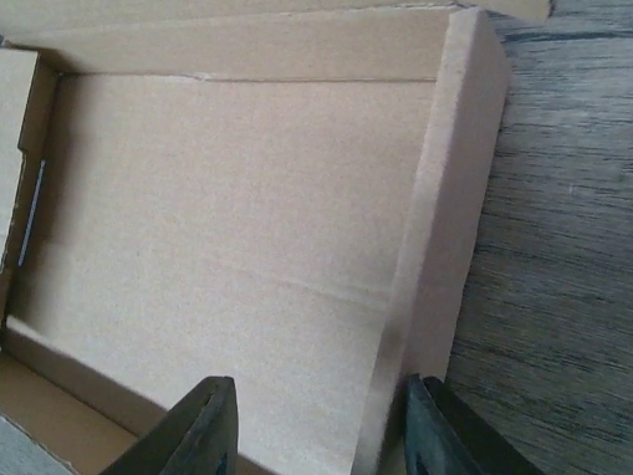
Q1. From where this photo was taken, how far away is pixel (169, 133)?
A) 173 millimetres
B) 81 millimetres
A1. A

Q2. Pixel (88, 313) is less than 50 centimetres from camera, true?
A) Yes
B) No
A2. A

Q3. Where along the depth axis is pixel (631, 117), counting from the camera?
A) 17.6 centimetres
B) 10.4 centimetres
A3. B

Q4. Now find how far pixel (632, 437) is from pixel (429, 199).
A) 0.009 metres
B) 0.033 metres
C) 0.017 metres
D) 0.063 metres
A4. D

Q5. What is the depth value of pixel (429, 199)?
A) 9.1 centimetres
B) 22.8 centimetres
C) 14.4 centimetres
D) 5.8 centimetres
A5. A

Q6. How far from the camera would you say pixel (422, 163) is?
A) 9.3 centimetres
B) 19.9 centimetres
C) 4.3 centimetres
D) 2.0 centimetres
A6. A

